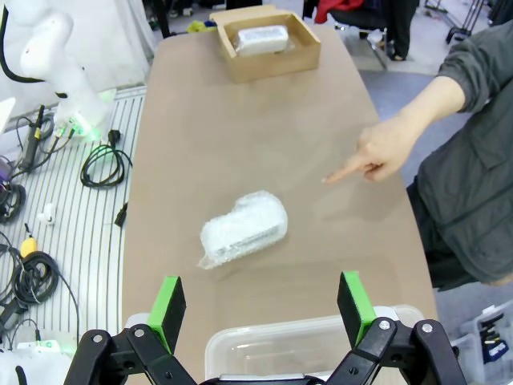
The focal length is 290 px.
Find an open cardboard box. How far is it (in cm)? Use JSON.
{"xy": [296, 58], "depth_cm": 70.3}
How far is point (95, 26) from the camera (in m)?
1.43
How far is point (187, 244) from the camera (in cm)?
54.1
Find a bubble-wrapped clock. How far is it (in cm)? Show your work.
Pixel: (244, 228)
Endpoints: (201, 242), (285, 210)
Apparent size = sqrt((285 - 201)^2 + (242 - 210)^2) = 90 px
True size ≈ 14.9 cm
Distance = focal length * true size / apparent size = 290 * 14.9 / 90 = 48.0 cm
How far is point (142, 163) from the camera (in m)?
0.63
